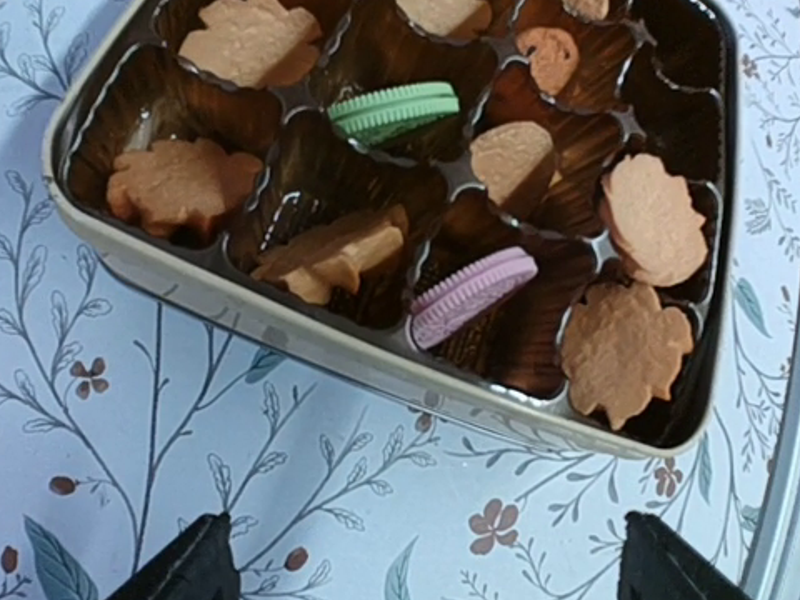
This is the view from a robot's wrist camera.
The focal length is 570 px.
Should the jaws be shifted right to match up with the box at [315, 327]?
no
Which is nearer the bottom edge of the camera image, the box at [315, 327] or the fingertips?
the fingertips
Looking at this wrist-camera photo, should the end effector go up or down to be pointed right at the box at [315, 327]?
up
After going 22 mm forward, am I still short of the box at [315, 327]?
yes
